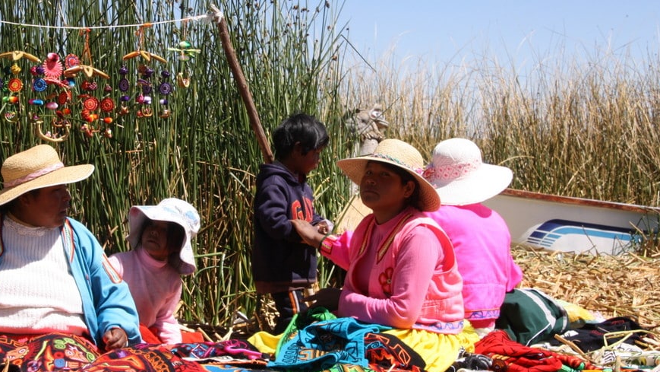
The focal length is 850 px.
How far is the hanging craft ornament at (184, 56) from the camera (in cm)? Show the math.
Endpoints: (183, 18), (183, 88)
Actual span ~ 32.5 cm
Span in the image = 88 - 18 = 70 px
Distance = focal length * actual span / span in the image = 850 * 32.5 / 70 = 394.6 cm
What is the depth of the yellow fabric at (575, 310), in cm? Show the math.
Endpoints: (554, 303), (596, 317)
Actual span ~ 21.2 cm
Span in the image = sqrt((596 - 554)**2 + (317 - 303)**2) = 44 px
Distance = focal length * actual span / span in the image = 850 * 21.2 / 44 = 409.5 cm
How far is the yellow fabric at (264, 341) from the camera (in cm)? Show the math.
Endpoints: (246, 339), (277, 346)
Actual span ~ 12.5 cm
Span in the image = sqrt((277 - 246)**2 + (346 - 339)**2) = 32 px
Distance = focal length * actual span / span in the image = 850 * 12.5 / 32 = 332.0 cm
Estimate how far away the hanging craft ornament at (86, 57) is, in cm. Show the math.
Endpoints: (88, 28), (88, 79)
Actual span ~ 21.2 cm
Span in the image = 79 - 28 = 51 px
Distance = focal length * actual span / span in the image = 850 * 21.2 / 51 = 353.3 cm
